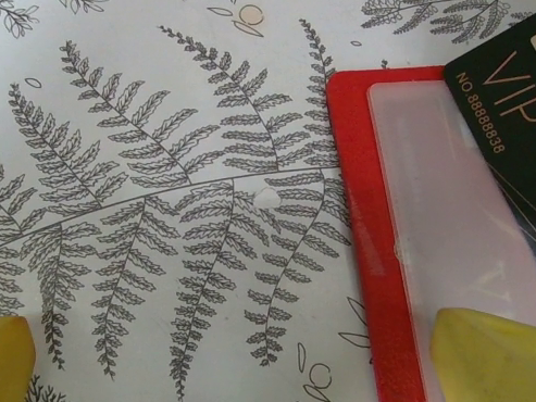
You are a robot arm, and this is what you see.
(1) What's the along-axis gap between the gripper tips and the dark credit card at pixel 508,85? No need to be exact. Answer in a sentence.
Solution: The approach depth from the fingertips to the dark credit card at pixel 508,85 is about 4 centimeters.
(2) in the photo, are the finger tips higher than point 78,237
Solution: No.
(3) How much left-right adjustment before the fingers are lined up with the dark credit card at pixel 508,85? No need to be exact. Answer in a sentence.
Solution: To line the gripper up with the dark credit card at pixel 508,85, it needs to move 7 centimeters right.
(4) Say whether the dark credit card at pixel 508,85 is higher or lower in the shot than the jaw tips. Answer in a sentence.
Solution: The dark credit card at pixel 508,85 is higher in the shot.
